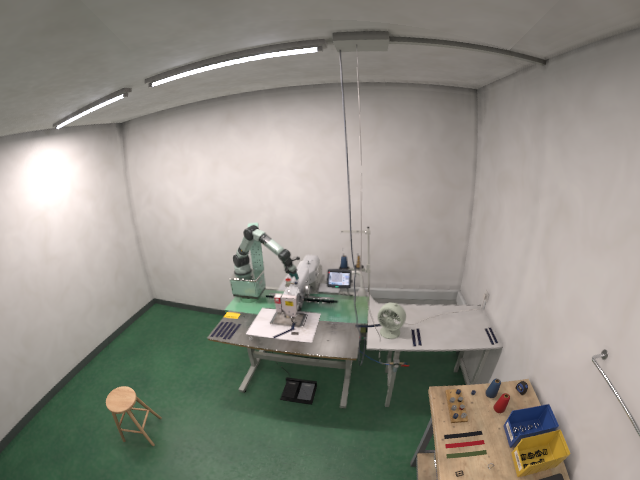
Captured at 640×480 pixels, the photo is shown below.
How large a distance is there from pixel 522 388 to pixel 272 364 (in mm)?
2313

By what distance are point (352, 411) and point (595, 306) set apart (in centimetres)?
201.1

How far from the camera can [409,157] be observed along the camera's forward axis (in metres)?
2.475

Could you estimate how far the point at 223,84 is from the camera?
2058 mm

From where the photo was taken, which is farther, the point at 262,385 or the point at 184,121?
the point at 184,121

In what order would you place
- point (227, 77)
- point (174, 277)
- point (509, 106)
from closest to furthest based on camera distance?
point (509, 106) → point (227, 77) → point (174, 277)

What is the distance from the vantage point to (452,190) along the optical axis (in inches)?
98.33

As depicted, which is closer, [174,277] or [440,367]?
[440,367]

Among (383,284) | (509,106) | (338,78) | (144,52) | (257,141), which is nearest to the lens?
(144,52)

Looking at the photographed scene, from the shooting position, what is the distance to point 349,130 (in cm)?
249.1

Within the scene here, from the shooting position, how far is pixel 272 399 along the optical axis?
225.5 cm

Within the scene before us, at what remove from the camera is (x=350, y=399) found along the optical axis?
2.240 metres

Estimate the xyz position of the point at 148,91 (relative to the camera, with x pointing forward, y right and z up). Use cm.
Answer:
(176.5, -139.5, 120.8)

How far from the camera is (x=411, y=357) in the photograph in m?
2.696

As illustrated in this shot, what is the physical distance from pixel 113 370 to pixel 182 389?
99.4 centimetres

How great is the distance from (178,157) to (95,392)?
2.826 m

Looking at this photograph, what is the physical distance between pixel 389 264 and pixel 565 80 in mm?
2333

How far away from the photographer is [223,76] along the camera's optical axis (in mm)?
1801

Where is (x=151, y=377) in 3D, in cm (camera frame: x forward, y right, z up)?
(236.4, -179.1, -146.2)

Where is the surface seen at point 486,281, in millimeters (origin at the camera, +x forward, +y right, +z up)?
(2112, 1435, -358)

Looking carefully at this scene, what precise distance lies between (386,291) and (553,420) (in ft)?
7.211

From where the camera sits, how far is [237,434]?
1.863 m

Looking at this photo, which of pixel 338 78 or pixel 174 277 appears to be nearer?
pixel 338 78
